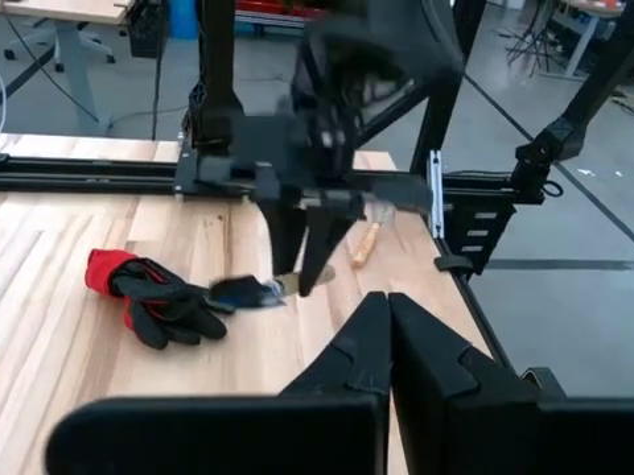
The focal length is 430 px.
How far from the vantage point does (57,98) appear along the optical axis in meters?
2.854

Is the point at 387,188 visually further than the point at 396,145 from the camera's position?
No

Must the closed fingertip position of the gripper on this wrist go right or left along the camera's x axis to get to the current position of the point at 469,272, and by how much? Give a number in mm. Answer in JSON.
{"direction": "right", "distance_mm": 225}

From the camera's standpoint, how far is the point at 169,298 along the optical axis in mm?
481

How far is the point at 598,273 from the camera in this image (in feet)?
6.736

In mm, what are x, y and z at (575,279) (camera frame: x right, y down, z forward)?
(1273, 205, 2002)

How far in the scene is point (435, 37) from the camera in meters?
0.257

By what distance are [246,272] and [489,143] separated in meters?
3.000

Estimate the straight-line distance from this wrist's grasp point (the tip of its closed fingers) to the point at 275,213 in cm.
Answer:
22.4

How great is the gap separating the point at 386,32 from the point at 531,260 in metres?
2.126

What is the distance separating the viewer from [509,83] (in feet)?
14.335

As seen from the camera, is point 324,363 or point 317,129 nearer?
point 324,363

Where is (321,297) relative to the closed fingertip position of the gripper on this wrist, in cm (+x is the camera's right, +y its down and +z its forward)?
(-1.1, 6.2, 47.5)

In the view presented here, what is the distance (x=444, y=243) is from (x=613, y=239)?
220.3 centimetres

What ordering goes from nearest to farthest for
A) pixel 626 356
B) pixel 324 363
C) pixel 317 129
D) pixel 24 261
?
1. pixel 324 363
2. pixel 317 129
3. pixel 24 261
4. pixel 626 356

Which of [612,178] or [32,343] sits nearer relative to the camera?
[32,343]

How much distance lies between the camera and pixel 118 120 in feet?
8.865

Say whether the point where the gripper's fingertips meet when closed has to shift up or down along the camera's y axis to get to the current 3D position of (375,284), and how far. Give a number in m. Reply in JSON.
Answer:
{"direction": "down", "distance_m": 0.048}

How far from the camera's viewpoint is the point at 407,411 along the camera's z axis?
0.266 feet

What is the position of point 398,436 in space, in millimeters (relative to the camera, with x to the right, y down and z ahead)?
(86, 208, 439)

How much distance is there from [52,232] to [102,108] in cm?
251.2

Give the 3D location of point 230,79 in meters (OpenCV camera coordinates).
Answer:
(-0.120, -0.221, 0.609)

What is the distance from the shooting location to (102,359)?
18.79 inches

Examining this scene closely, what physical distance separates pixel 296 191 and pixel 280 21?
181.65 inches

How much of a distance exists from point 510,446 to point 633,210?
3.298 m

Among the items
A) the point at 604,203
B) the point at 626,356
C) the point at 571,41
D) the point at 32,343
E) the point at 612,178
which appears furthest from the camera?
the point at 571,41

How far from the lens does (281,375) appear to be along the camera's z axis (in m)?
0.483
